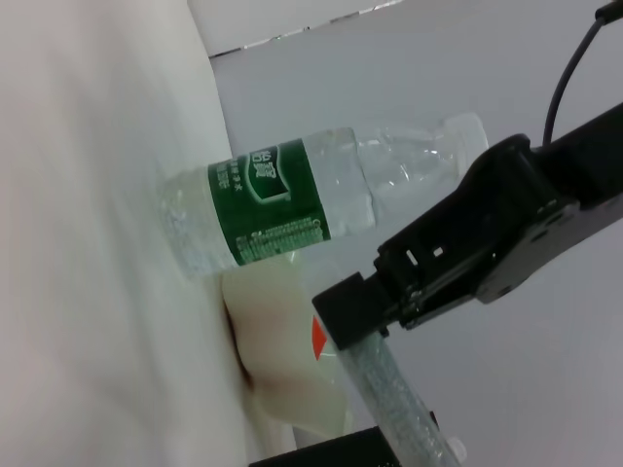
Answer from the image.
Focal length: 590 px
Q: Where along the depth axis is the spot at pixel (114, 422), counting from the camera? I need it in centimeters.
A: 18.0
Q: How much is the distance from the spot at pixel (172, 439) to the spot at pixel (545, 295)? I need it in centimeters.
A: 49.8
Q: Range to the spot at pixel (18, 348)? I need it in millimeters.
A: 140
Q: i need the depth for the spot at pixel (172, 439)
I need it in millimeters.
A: 226
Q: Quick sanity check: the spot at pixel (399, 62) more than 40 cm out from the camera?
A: Yep.
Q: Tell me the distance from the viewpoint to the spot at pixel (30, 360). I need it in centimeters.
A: 14.3
